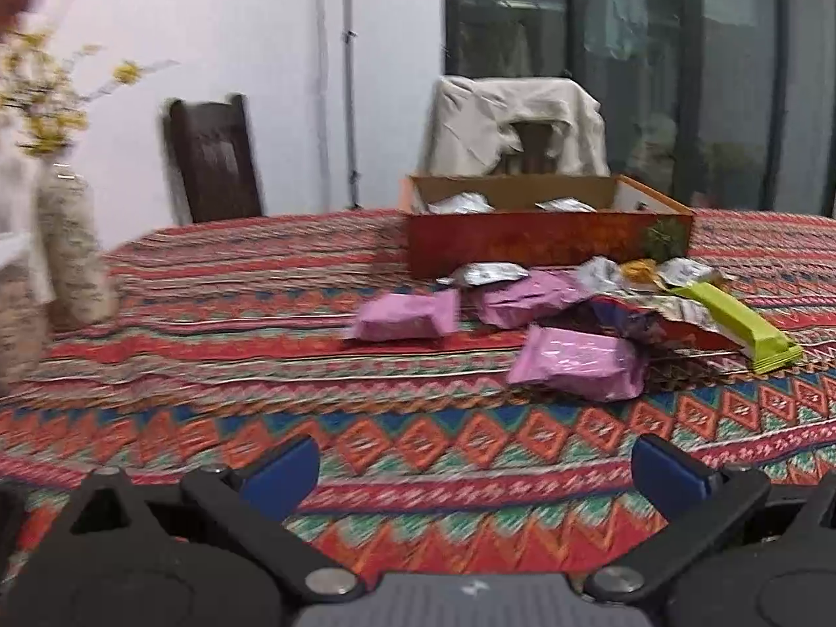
[request] If you stood in front of the camera looking at it, would the purple tissue pack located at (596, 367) be on your left?
[reply] yes
[request] Which should a helper touch first if told to work through the objects from right to left in this photo, the purple tissue pack or the green-topped packet located at (763, 343)?
[reply] the green-topped packet
